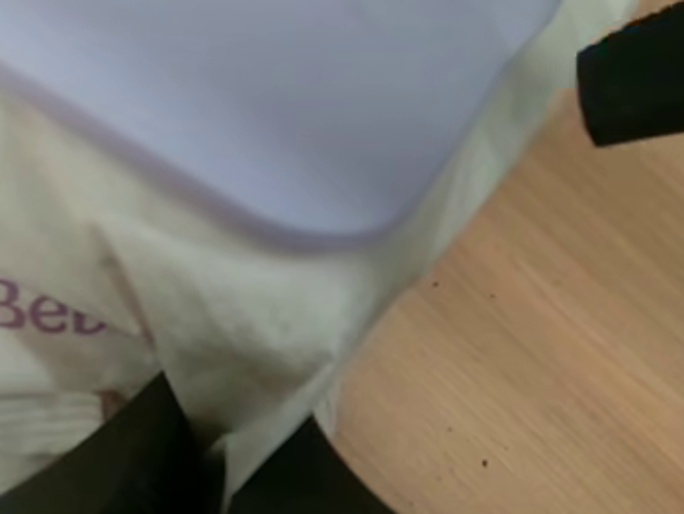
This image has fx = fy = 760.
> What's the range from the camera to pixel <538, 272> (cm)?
The depth is 20.7 cm.
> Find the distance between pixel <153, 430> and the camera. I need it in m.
0.095 m or so.
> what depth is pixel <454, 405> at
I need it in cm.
17.4 cm or so.
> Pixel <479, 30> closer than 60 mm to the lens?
No.
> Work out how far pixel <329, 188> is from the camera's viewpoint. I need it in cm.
8.0 cm from the camera.
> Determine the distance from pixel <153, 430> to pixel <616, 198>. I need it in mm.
Approximately 186 mm.
